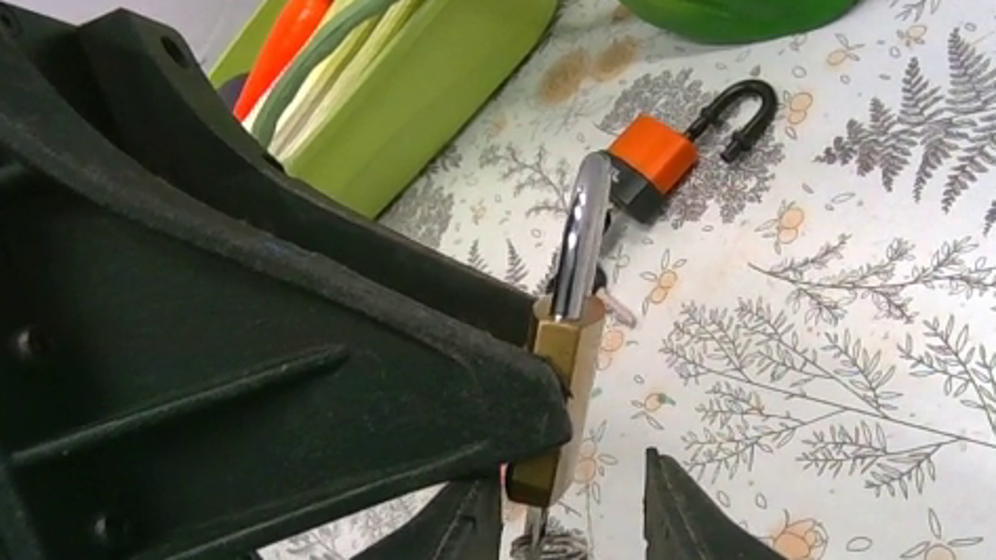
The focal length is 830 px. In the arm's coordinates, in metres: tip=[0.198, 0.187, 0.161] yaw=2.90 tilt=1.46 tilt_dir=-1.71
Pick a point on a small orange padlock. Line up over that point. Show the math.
Small orange padlock: at (653, 154)
Going straight down, the gripper lands at: (572, 473)
Offset right in the picture ≈ -0.059 m, ignoring height (the point only appears right of the landing spot because of the viewpoint)
Offset up in the picture ≈ 0.219 m
Picture right, in the arm's axes = (cos(yaw), sin(yaw)) = (cos(2.90), sin(2.90)) = (-0.971, 0.239)
Picture up, in the arm's axes = (-sin(yaw), cos(yaw)) = (-0.239, -0.971)
Move = offset right · picture right + offset up · picture up = -0.059 · (-0.971, 0.239) + 0.219 · (-0.239, -0.971) = (0.005, -0.227) m
New position = tip + move = (0.198, 0.187) + (0.005, -0.227) = (0.203, -0.040) m
Distance to move = √(0.005² + (-0.227)²) = 0.227 m
Already lined up (within 0.02 m)? 0.227 ≥ 0.02, so no
